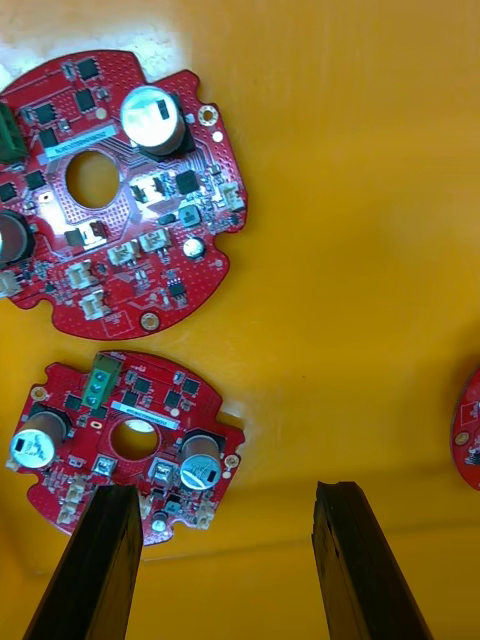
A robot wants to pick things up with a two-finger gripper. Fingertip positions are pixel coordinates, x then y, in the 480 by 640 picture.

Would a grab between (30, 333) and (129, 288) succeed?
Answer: No

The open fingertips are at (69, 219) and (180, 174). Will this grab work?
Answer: No

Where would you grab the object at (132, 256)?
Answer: [[122, 205], [160, 286]]

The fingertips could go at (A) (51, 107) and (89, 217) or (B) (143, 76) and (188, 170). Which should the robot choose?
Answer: B

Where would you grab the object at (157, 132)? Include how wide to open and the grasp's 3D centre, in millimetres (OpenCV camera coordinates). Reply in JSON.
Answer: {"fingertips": [[114, 172], [204, 82]], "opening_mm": 38, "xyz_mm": [-22, -55, 118]}

